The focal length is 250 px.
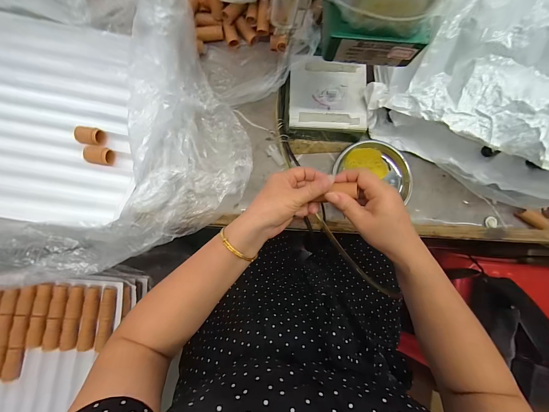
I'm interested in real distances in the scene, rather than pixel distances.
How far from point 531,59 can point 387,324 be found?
1.450 ft

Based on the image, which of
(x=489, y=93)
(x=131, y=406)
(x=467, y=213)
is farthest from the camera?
(x=467, y=213)

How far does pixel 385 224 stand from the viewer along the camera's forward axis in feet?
0.913

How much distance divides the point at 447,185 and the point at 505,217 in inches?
4.73

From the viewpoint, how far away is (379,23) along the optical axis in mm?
216

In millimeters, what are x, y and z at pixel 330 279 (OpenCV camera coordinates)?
(108, 142, 484)

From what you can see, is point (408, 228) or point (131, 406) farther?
point (408, 228)

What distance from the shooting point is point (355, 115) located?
39.3cm

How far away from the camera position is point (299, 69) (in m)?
0.398

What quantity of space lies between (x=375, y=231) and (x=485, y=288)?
1.496 ft

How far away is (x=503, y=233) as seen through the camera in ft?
1.318

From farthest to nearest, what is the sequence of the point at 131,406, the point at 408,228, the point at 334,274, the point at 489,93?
the point at 334,274 → the point at 489,93 → the point at 408,228 → the point at 131,406

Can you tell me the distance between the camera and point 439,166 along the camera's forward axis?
0.418 meters

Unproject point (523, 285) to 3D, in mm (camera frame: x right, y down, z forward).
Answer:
(665, 212, 669)

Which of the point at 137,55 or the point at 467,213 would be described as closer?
the point at 137,55

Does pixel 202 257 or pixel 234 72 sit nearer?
pixel 202 257

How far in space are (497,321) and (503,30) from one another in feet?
1.730

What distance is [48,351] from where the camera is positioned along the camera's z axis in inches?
18.47

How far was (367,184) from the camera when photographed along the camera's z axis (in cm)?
28.9

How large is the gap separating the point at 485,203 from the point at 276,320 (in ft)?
1.335

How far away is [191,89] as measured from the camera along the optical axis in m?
0.382

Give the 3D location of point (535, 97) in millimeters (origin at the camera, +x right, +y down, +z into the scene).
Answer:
(333, -138, 319)

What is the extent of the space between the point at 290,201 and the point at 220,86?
0.866ft
